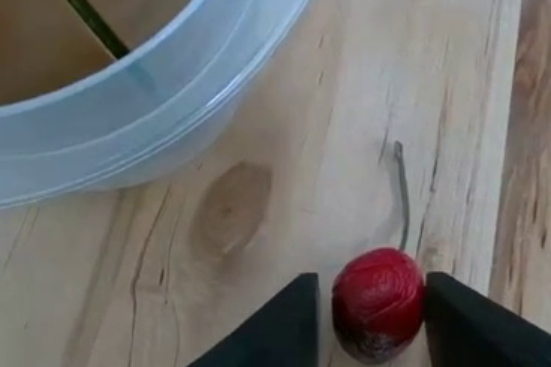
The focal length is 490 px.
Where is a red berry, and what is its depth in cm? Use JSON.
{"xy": [378, 283], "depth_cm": 9.8}
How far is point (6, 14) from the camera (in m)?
0.080
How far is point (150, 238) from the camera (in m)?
0.120
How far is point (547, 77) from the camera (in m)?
0.135
